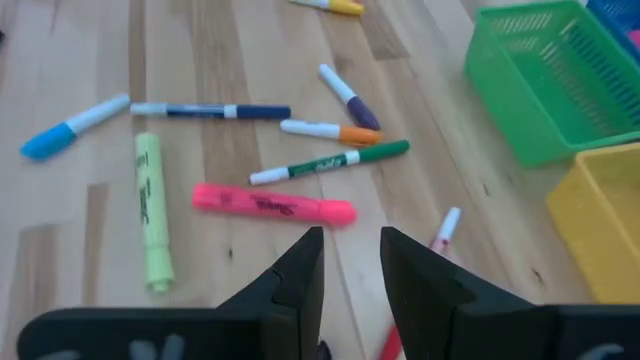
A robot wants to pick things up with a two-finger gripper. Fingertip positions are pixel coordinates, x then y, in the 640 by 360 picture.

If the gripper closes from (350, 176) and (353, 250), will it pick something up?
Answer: No

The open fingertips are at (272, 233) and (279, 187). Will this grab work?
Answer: Yes

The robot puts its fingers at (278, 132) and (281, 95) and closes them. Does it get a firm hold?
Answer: No

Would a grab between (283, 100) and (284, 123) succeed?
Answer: No

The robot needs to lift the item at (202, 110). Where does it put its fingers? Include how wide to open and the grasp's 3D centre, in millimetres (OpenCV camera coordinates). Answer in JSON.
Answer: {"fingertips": [[210, 129], [214, 100]], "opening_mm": 30, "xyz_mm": [-94, -58, 284]}

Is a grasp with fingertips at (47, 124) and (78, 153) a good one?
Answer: Yes

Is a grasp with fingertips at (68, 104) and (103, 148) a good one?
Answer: Yes

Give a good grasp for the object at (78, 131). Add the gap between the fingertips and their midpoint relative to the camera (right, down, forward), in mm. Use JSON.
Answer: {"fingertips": [[71, 115], [93, 139]], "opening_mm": 34, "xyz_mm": [-198, -45, 268]}

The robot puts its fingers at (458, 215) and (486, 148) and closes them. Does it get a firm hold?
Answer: No

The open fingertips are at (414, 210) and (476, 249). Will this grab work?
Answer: Yes

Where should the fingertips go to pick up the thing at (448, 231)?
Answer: [[427, 219], [463, 239]]

